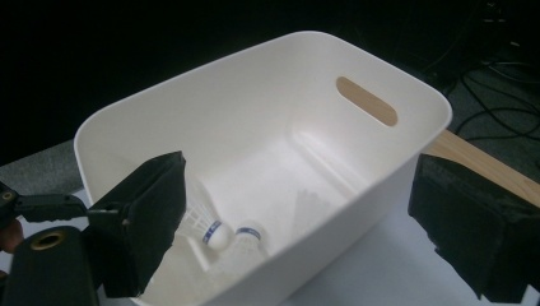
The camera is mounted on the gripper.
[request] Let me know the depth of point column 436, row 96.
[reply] approximately 8.7 inches
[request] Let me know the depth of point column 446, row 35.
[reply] approximately 46.1 inches
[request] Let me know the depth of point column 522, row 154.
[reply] approximately 45.1 inches
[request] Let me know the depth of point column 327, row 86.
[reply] approximately 12.7 inches
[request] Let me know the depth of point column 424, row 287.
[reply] approximately 10.3 inches
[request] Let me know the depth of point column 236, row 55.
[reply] approximately 10.6 inches
